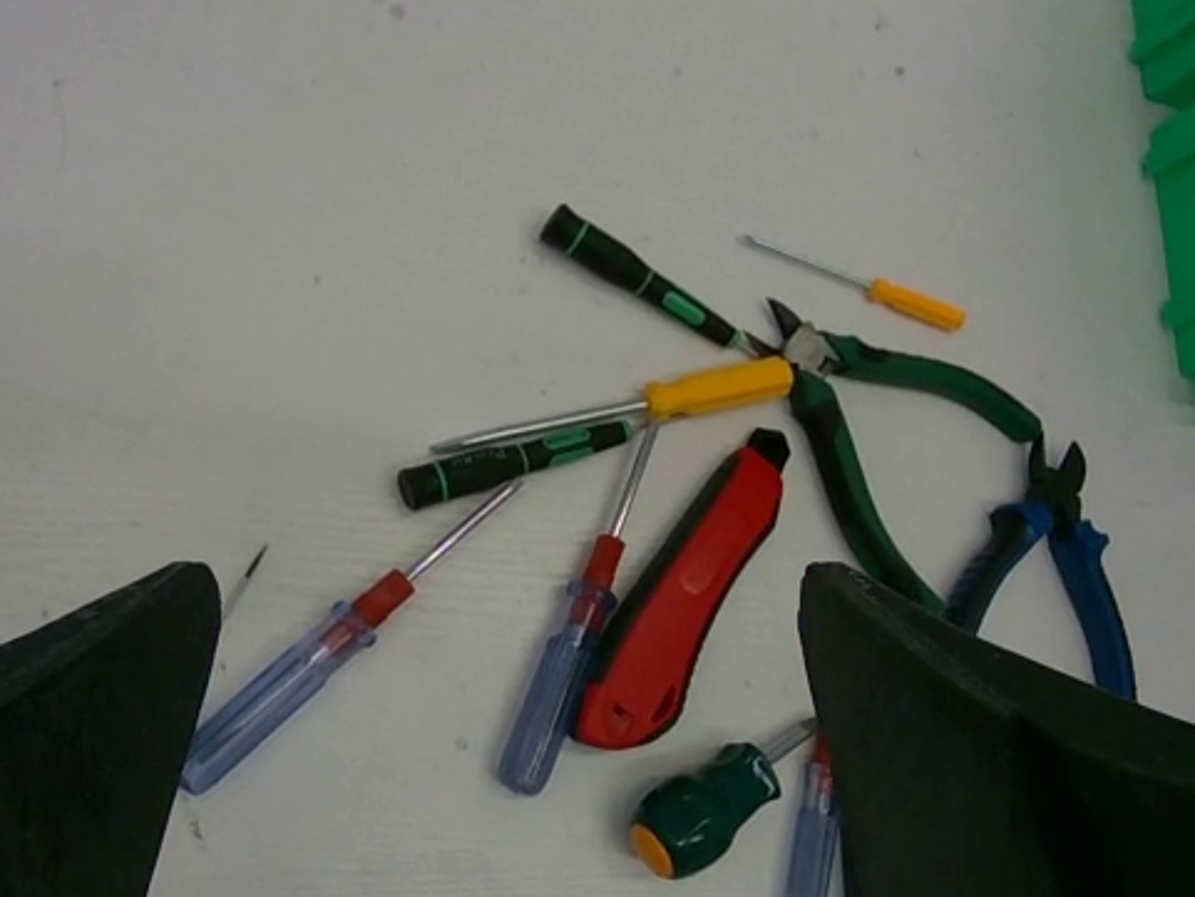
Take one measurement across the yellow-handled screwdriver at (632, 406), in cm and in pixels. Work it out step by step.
True size ≈ 15.7 cm
Opposite edges: (430, 447), (790, 375)
Size in the image = √((790 − 430)² + (447 − 375)²) = 367 px
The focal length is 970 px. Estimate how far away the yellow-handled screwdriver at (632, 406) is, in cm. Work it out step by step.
Distance from the camera = focal length × true size / size in the image = 970 × 15.7 / 367 = 41.5 cm
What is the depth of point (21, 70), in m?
0.366
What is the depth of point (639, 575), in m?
0.394
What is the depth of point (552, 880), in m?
0.360
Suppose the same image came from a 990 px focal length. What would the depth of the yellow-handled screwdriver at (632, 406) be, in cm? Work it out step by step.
Distance from the camera = focal length × true size / size in the image = 990 × 15.7 / 367 = 42.4 cm
